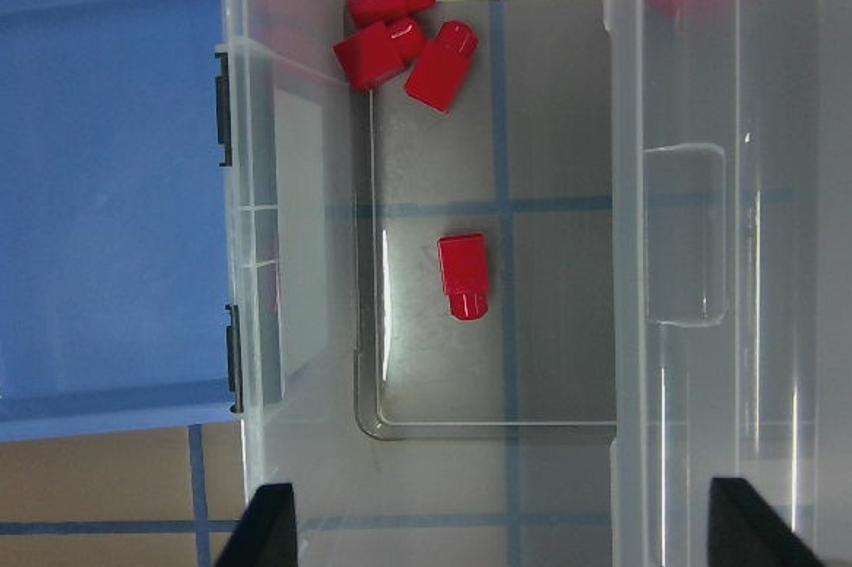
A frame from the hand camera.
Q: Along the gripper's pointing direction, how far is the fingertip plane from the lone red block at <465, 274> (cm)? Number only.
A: 29.5
